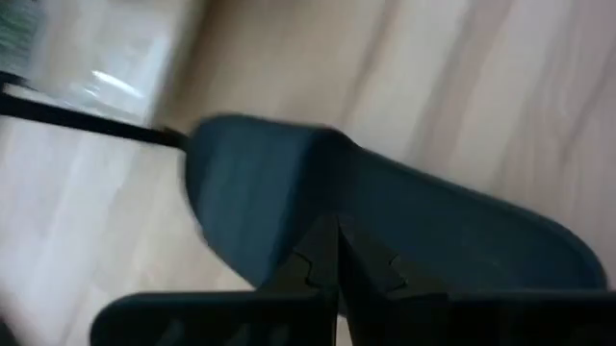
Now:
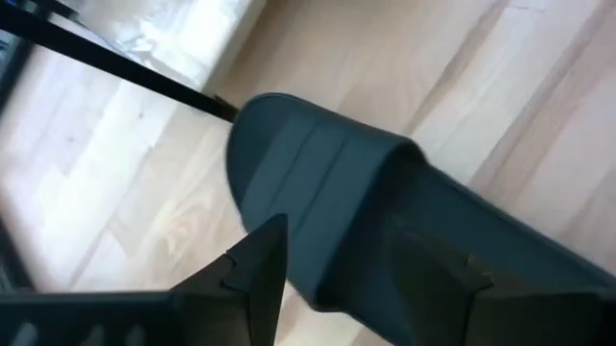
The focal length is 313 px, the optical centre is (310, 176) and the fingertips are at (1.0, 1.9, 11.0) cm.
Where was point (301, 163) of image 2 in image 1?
[240, 170]
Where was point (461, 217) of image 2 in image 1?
[396, 189]
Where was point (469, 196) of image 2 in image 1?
[399, 169]
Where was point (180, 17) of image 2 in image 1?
[118, 61]
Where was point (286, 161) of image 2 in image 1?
[228, 172]
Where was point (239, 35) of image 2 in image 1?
[176, 60]
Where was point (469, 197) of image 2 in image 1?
[400, 170]
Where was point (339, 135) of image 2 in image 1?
[269, 136]
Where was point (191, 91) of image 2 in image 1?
[139, 128]
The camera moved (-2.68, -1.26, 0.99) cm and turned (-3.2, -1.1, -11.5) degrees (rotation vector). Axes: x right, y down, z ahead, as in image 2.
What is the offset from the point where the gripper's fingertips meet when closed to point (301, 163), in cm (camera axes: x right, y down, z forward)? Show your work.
Match in image 1: (240, 170)
Lens distortion: small
Without the rotation = (240, 170) rotated by (3.2, 1.1, 11.5) degrees = (250, 139)
Disparity in x = 250 - 301 = -51 px
Pixels from centre = 250 - 310 = -60 px
Depth = (focal length · move right - pixels from centre · move ahead) / disparity = (313 · (-2.68) - (-60) · 0.99) / (-51) = (-838.84 - (-59.4)) / (-51) = -779.44 / (-51) = 15.3 cm
Right of the camera = (x - centre x) · depth / focal length = (301 - 310) · 15.3 / 313 = -0.4 cm
Down from the camera = (y - centre y) · depth / focal length = (163 - 176) · 15.3 / 313 = -0.6 cm
Offset = (right, down, depth) - fingertips = (-0.4, -0.6, 15.3) - (1.0, 1.9, 11.0) = (-1.4, -2.5, 4.3) cm
Between the fingers? no
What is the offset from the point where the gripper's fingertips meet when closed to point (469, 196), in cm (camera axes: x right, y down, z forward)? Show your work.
Match in image 1: (399, 169)
Lens distortion: small
Without the rotation = (399, 169) rotated by (3.2, 1.1, 11.5) degrees = (407, 170)
Disparity in x = 407 - 469 = -62 px
Pixels from centre = 407 - 310 = 97 px
Depth = (focal length · move right - pixels from centre · move ahead) / disparity = (313 · (-2.68) - 97 · 0.99) / (-62) = (-838.84 - 96.03) / (-62) = -934.87 / (-62) = 15.1 cm
Right of the camera = (x - centre x) · depth / focal length = (469 - 310) · 15.1 / 313 = 7.7 cm
Down from the camera = (y - centre y) · depth / focal length = (196 - 176) · 15.1 / 313 = 1.0 cm
Offset = (right, down, depth) - fingertips = (7.7, 1.0, 15.1) - (1.0, 1.9, 11.0) = (6.7, -0.9, 4.1) cm
Between the fingers? no
